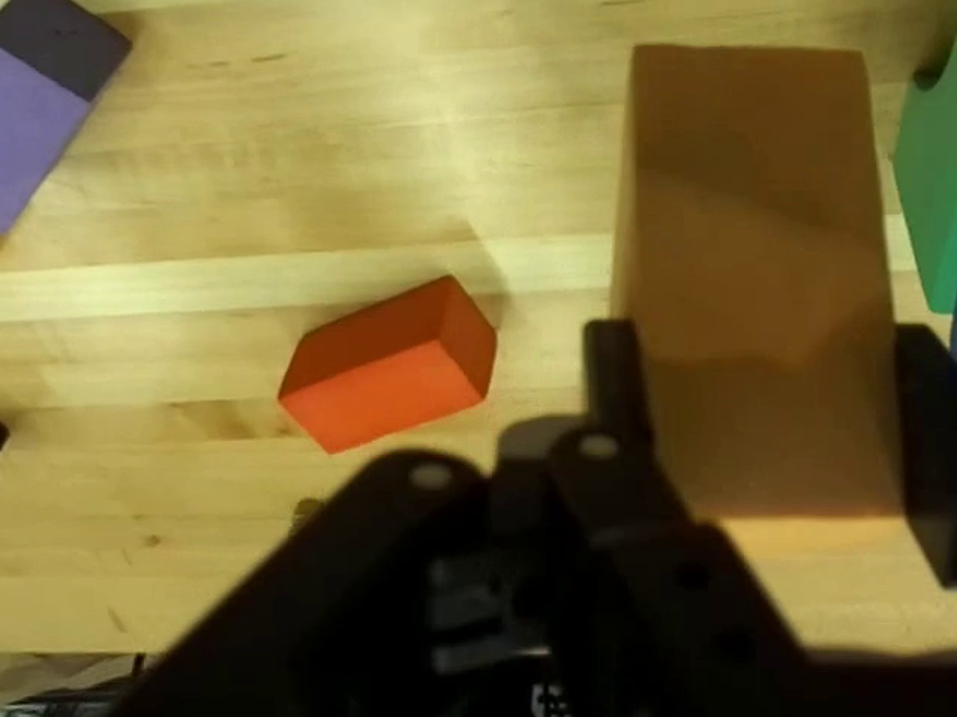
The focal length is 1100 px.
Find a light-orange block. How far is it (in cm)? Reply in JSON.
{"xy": [387, 369], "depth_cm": 40.3}
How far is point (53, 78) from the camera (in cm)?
33.7
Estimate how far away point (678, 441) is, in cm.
15.0
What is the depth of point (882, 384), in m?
0.153
